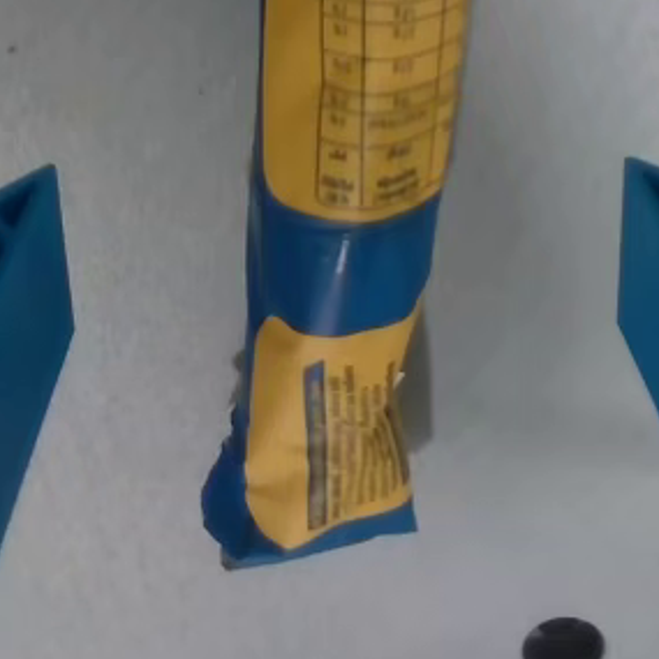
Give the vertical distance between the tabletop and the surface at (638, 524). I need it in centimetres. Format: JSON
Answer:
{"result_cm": 0.0}
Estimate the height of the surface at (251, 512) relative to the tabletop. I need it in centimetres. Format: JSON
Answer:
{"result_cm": 2.7}
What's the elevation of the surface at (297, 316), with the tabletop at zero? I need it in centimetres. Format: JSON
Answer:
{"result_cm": 3.2}
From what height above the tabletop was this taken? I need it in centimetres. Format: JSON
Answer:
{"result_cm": 23.1}
